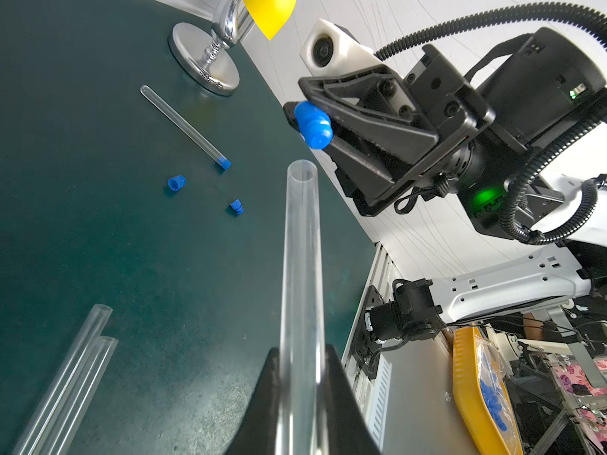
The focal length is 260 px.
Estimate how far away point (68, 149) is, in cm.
27.4
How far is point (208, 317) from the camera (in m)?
0.302
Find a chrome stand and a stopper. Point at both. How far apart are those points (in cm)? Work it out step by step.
Chrome stand: pixel (205, 59), depth ≈ 50.4 cm
Stopper: pixel (313, 125), depth ≈ 12.8 cm
Difference across the image ≈ 31.4 cm
Depth difference = 50.4 - 12.8 = 37.6 cm
Straight-line distance = √(difference across the image² + depth difference²) = √(31.4² + 37.6²) = 49.0 cm
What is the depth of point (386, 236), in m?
0.787
